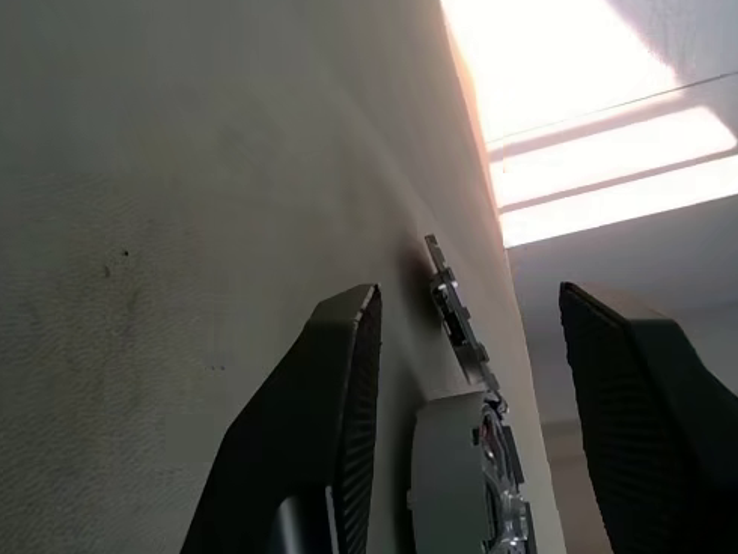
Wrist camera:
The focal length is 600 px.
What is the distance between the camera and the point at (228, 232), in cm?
14.7
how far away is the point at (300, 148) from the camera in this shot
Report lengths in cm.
20.4
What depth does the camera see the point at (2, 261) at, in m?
0.091
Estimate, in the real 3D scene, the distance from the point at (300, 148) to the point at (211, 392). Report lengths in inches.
4.1
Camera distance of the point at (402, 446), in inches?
8.8
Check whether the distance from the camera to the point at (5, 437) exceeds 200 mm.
No.
